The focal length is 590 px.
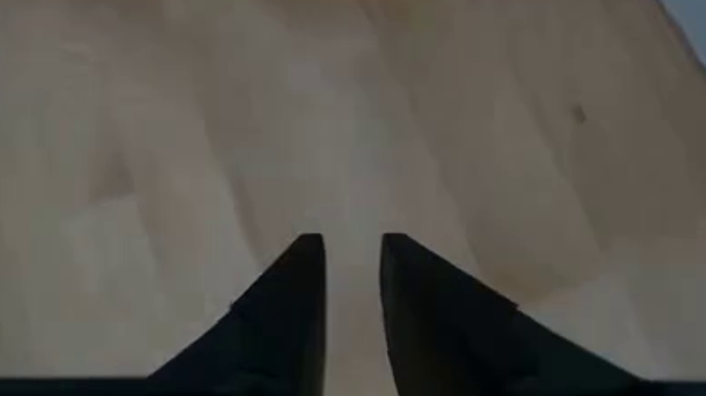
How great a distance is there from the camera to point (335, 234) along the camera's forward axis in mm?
248

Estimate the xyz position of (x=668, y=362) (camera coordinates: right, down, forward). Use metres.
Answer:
(0.112, 0.058, 0.224)

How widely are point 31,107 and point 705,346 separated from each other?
0.308 meters

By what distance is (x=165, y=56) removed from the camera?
0.891 ft

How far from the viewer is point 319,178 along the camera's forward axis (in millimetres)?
252

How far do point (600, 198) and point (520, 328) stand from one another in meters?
0.178

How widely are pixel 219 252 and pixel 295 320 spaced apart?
0.629 ft

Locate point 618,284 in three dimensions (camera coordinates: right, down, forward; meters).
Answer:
(0.097, 0.032, 0.229)

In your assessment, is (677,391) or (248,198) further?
(248,198)

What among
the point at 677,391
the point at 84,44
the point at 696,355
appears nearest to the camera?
the point at 677,391

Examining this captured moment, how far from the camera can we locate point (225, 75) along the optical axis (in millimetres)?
265

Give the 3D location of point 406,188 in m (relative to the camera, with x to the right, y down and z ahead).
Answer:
(0.021, -0.004, 0.246)

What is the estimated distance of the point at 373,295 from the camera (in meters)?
0.243

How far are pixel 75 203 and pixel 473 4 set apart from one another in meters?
0.203

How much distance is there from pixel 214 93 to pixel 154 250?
7.7 centimetres

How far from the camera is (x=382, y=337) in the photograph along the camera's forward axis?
241mm

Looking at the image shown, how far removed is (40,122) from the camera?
0.916ft

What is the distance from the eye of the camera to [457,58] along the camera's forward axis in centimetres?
24.9

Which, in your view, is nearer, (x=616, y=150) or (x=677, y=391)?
(x=677, y=391)

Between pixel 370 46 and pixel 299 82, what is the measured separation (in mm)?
35

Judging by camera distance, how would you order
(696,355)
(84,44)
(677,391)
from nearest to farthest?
(677,391) → (696,355) → (84,44)

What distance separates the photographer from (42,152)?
277mm

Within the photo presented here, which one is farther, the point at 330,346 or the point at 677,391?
the point at 330,346
